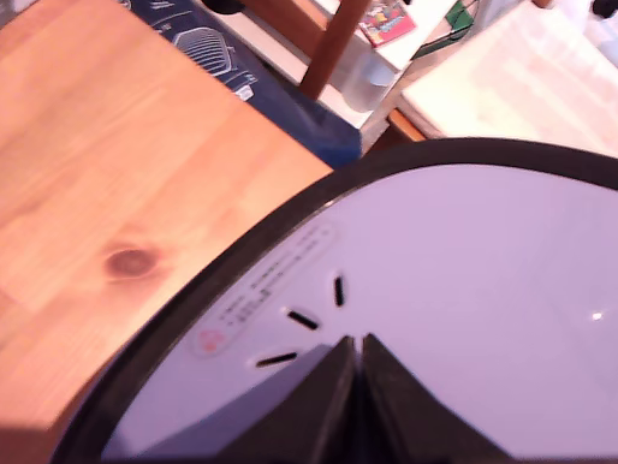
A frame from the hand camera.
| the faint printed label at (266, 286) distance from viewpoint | 18.3 centimetres |
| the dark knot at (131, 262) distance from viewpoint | 37.1 centimetres |
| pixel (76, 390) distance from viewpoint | 33.9 centimetres |
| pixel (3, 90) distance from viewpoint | 39.1 centimetres |
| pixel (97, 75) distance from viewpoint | 41.3 centimetres |
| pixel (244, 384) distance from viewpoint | 16.6 centimetres |
